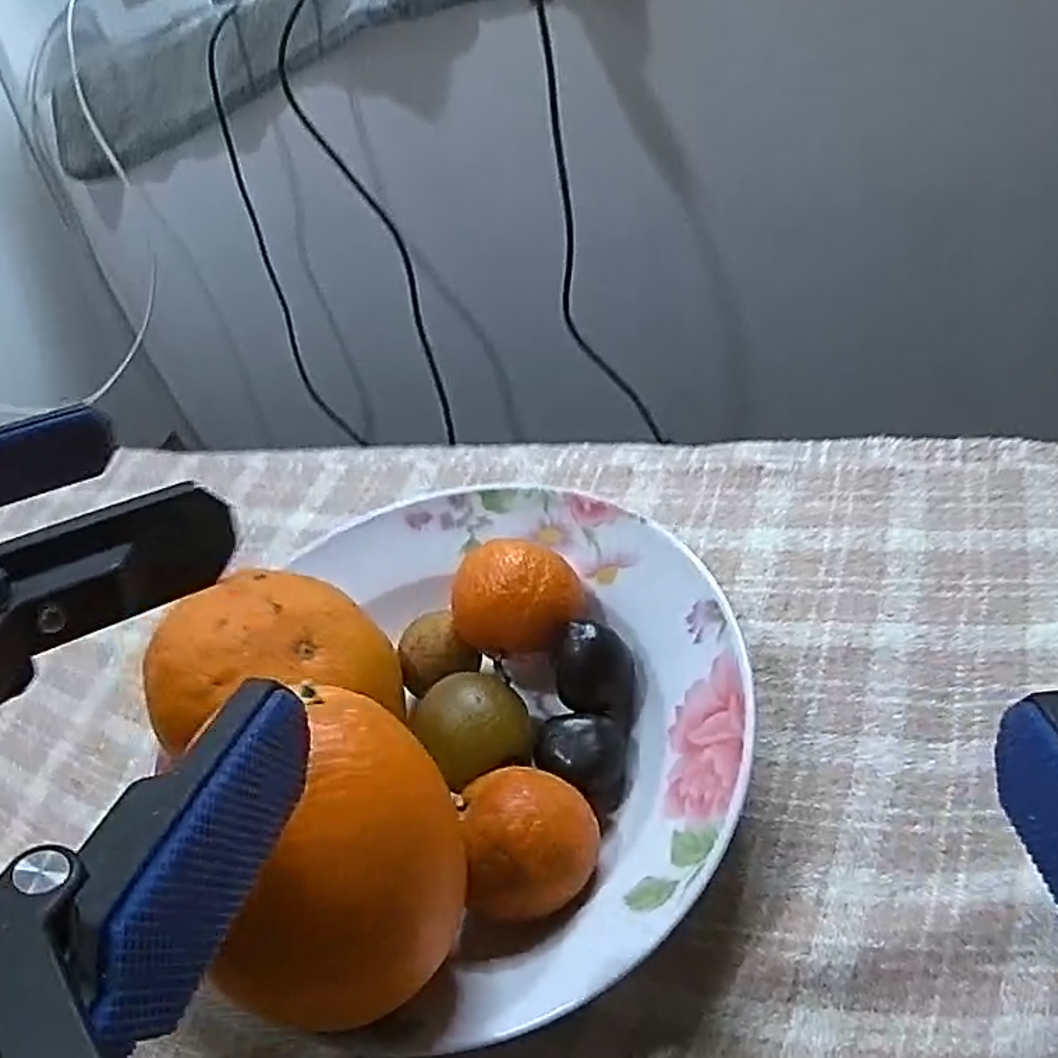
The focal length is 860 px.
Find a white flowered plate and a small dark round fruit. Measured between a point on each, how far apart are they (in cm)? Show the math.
White flowered plate: at (503, 984), depth ≈ 16.2 cm
Small dark round fruit: at (581, 752), depth ≈ 20.7 cm
Gap across the image ≈ 4.5 cm
Depth gap = 20.7 − 16.2 = 4.5 cm
Distance = √(gap across the image² + depth gap²) = √(4.5² + 4.5²) = 6.4 cm
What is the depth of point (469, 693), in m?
0.214
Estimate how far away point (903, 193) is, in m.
0.416
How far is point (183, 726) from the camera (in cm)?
18.5
